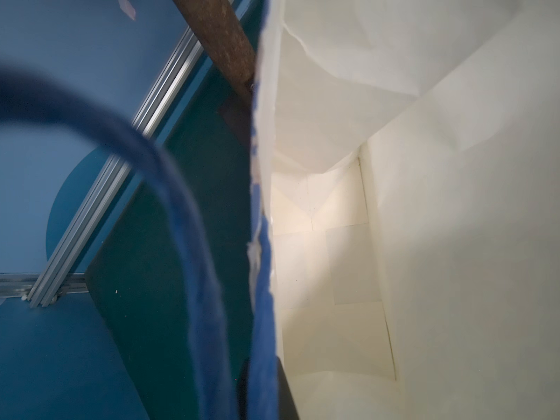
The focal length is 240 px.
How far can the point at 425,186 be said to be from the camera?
7.44 inches

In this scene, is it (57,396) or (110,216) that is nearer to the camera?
(57,396)

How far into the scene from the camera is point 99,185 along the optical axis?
17.60 inches

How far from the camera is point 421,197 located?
19.4 cm

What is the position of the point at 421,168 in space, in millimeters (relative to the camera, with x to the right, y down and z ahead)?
(108, -29, 190)

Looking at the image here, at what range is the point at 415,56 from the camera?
0.110 metres

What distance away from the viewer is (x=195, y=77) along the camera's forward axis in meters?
0.447

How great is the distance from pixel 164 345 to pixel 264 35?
0.502m

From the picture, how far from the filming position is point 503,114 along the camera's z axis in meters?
0.138

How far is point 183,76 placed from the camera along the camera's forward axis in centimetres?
42.2

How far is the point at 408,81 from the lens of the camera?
0.122 meters

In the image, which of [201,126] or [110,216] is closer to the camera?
[201,126]

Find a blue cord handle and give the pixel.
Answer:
(174, 207)

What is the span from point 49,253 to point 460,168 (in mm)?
708

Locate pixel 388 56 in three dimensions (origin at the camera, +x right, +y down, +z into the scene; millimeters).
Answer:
(46, -61, 108)

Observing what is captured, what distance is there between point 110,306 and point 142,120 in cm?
38.2

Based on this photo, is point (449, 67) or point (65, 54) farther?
point (65, 54)

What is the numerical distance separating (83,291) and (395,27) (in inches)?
28.04
